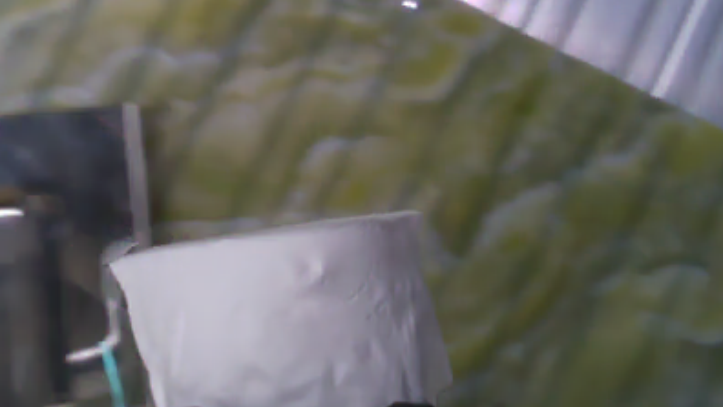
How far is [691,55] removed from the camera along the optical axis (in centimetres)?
47.1

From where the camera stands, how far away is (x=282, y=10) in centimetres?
43.9

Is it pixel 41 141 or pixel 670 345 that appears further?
pixel 670 345

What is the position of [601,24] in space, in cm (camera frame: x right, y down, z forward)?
(13.2, -9.9, 46.4)

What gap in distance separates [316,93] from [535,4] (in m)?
0.131

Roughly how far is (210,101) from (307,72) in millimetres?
54

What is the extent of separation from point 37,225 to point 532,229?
0.864 ft

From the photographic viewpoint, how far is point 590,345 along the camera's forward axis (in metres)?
0.464

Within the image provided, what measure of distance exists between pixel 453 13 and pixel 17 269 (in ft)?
0.878

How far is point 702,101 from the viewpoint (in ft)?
1.548

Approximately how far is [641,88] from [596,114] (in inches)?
1.21

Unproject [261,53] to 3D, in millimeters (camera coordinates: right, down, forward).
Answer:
(-53, -80, 438)

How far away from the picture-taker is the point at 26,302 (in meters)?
0.419

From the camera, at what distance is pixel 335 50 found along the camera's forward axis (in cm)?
44.3

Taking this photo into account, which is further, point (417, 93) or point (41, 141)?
point (417, 93)

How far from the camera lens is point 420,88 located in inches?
17.68

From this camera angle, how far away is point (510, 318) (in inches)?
18.01

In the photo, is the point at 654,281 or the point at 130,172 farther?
the point at 654,281

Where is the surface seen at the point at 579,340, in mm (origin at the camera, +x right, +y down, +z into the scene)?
(119, 75, 463)

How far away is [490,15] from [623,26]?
2.96 inches

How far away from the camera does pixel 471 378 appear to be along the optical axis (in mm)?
455
